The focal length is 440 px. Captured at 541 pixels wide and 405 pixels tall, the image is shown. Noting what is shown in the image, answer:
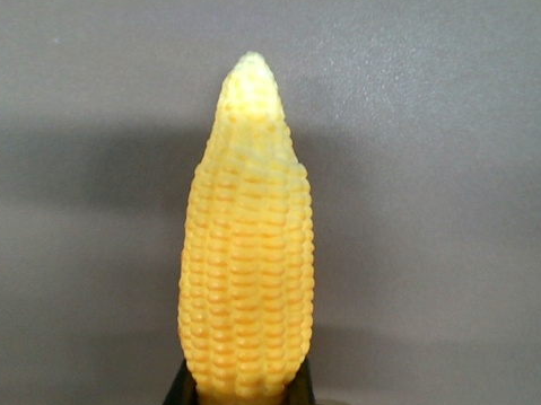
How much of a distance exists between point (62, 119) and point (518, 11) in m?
0.167

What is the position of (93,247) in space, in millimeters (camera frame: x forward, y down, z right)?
(171, 18, -70)

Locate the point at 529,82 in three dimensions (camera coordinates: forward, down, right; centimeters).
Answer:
(15.5, -4.2, 9.2)

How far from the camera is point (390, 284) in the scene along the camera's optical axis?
0.552ft

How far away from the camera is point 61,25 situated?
0.522 ft

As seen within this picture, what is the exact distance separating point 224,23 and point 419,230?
104mm

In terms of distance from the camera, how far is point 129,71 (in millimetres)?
160

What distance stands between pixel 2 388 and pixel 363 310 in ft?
0.511

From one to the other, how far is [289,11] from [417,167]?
0.072 metres

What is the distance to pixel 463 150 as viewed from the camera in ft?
0.522

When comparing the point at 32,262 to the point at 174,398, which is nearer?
the point at 174,398

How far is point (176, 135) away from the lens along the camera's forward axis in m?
0.163

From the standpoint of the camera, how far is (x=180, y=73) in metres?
0.160

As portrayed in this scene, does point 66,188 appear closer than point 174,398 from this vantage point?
No

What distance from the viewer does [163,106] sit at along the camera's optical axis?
0.530ft

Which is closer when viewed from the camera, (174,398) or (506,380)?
(174,398)

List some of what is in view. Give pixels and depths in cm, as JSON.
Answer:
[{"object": "corn", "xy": [246, 275], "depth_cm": 13.1}]

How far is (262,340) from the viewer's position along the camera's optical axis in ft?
0.431
